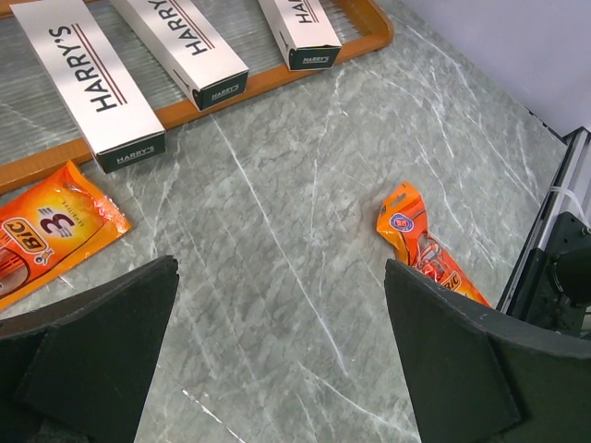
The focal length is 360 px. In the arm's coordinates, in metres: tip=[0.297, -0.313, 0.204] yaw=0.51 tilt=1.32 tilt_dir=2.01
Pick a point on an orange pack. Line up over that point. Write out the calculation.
Orange pack: pixel (62, 221)
Spot straight below the gripper: (225, 329)
Offset right in the picture ≈ -0.138 m
Offset up in the picture ≈ 0.071 m
Picture right, in the arm's axes = (cos(yaw), sin(yaw)) = (cos(0.51), sin(0.51)) = (0.873, 0.488)
Picture up, in the arm's axes = (-sin(yaw), cos(yaw)) = (-0.488, 0.873)
Move = offset right × picture right + offset up × picture up = -0.138 × (0.873, 0.488) + 0.071 × (-0.488, 0.873) = (-0.155, -0.005) m
Goal = tip + move = (0.297, -0.313) + (-0.155, -0.005) = (0.142, -0.318) m
Length of the move = √((-0.155)² + (-0.005)²) = 0.155 m
Lined up already (within 0.02 m)? 0.155 ≥ 0.02, so no
